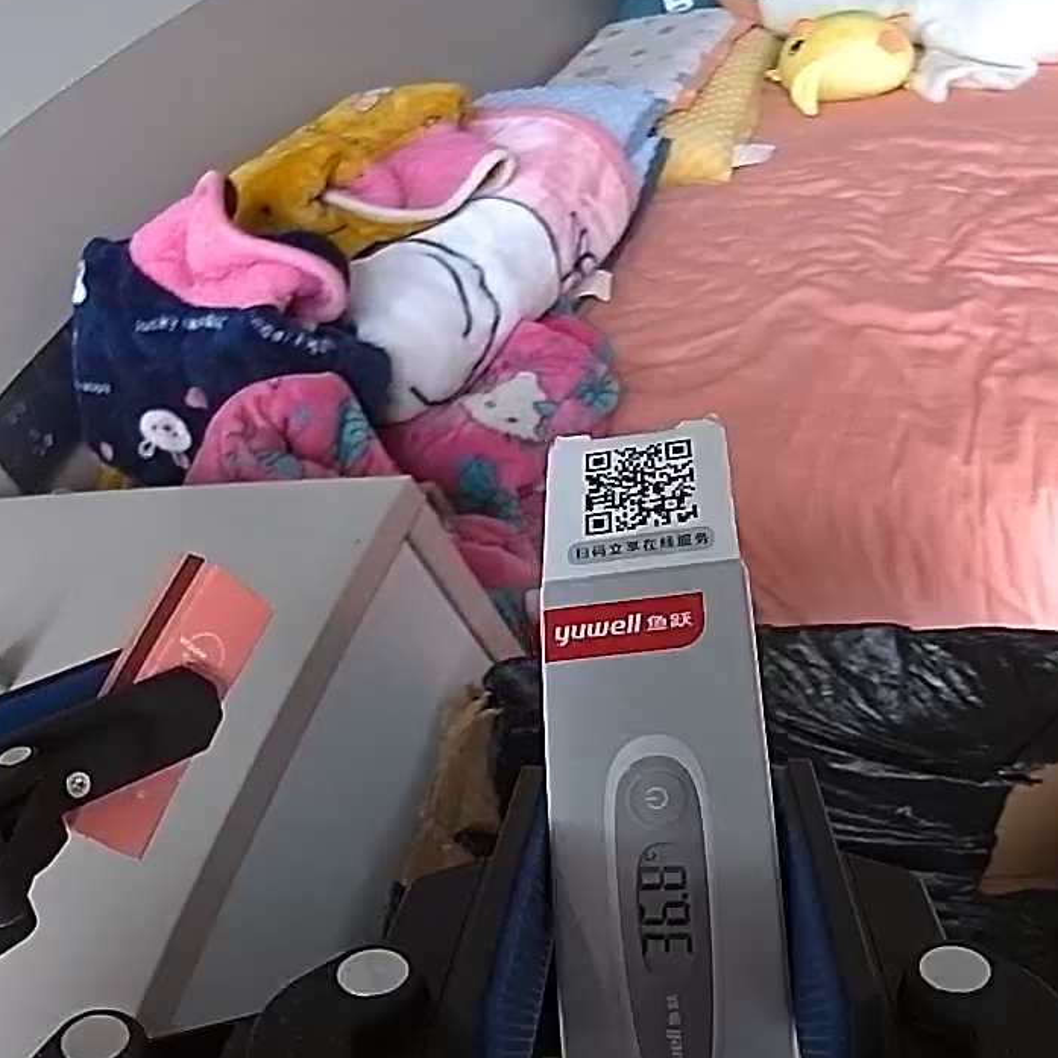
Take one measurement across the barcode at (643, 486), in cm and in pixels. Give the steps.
Physical span ≈ 1.5 cm
Endpoints: (584, 494), (694, 480)
Apparent span = sqrt((694 - 584)^2 + (494 - 480)^2) = 111 px
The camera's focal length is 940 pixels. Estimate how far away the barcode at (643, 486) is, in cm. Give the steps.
Depth = focal length * physical span / apparent span = 940 * 1.5 / 111 = 12.7 cm
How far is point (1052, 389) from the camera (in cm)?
75.0
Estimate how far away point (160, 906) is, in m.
0.295
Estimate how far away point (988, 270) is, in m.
0.881
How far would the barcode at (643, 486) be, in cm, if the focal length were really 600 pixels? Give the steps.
Depth = focal length * physical span / apparent span = 600 * 1.5 / 111 = 8.1 cm
